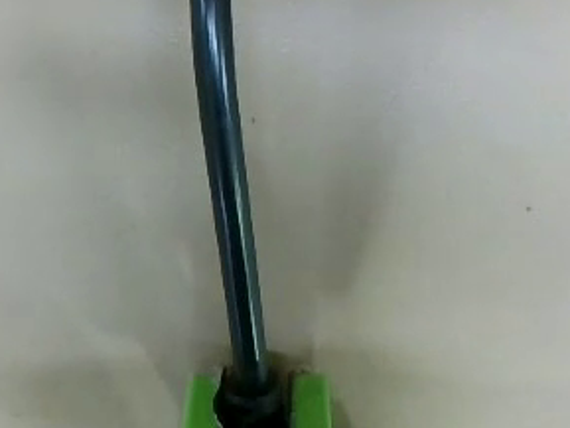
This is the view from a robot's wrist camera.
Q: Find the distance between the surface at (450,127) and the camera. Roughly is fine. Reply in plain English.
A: From the lens, the surface at (450,127) is about 147 mm away.
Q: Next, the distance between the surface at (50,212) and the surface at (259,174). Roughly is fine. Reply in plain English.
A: The surface at (50,212) and the surface at (259,174) are 46 mm apart.
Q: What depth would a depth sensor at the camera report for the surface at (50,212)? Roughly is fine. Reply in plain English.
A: From the viewpoint of this photo, the surface at (50,212) is 148 mm away.
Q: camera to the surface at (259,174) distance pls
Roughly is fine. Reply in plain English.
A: The depth at the surface at (259,174) is 148 mm.
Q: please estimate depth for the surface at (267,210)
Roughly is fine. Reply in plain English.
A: Along the camera's viewing axis, the surface at (267,210) is 150 mm out.
